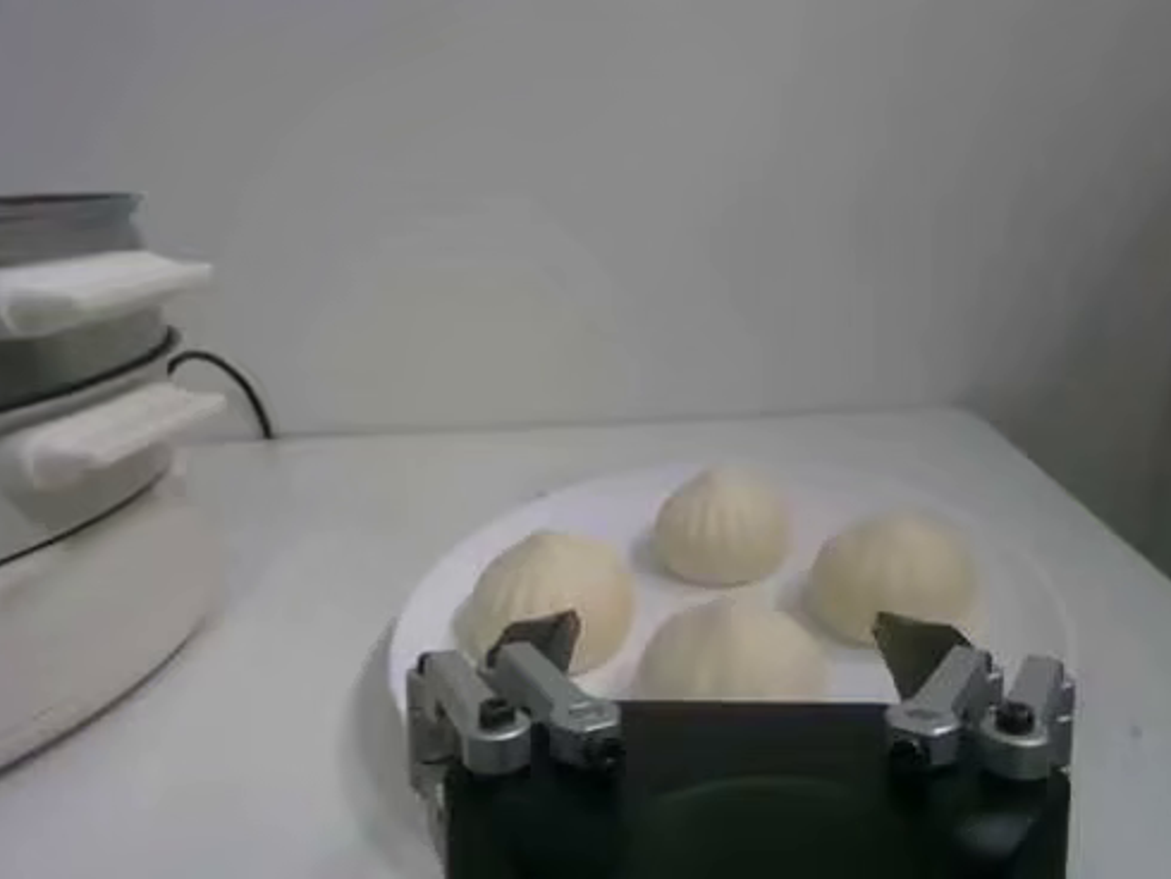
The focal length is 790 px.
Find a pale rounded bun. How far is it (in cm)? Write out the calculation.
Position in the image: (558, 572)
Edge pixels: (475, 591), (631, 611)
Span in pixels = sqrt((631 - 475)^2 + (611 - 591)^2) = 157 px
Actual span ≈ 7.6 cm
Distance from the camera = focal length * actual span / span in pixels = 790 * 7.6 / 157 = 38.2 cm
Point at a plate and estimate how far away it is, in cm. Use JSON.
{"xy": [605, 507], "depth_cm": 49.9}
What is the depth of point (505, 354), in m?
0.669
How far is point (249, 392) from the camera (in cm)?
67.0
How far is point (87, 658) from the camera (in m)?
0.345
